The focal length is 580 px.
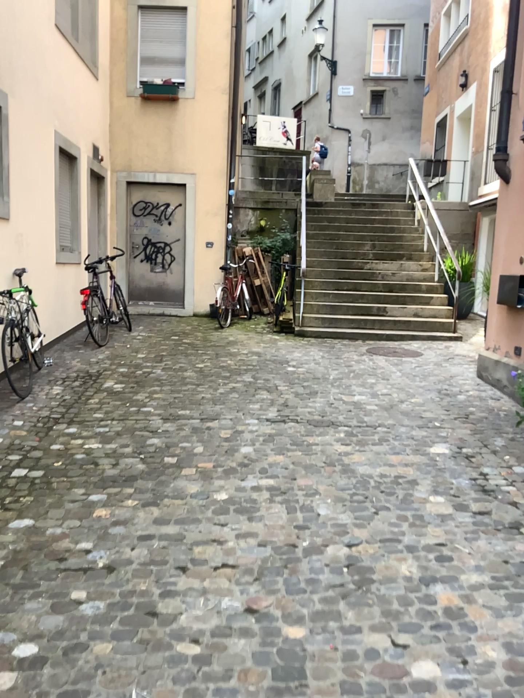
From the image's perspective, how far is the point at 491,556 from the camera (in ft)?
9.02

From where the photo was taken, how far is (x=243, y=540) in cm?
288

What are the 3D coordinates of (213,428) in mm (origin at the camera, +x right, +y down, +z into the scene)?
(-371, 671, 4453)

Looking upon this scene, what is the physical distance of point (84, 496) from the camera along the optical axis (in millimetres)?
3312

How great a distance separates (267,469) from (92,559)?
1332 mm

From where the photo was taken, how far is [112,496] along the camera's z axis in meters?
3.32

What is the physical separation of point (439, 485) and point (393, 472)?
310 millimetres

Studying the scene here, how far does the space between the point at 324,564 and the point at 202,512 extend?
2.57 ft

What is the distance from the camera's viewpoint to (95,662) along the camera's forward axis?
2070 millimetres

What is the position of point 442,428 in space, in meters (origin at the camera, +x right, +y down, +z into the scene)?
(1.42, 0.68, 4.50)

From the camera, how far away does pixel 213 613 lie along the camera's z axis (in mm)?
2336

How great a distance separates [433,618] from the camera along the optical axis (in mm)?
2311

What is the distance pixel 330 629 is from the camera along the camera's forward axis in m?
2.25

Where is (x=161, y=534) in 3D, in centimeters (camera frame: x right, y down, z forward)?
(-51, 98, 292)

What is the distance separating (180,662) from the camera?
6.81 ft

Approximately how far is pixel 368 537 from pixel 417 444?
1410 millimetres
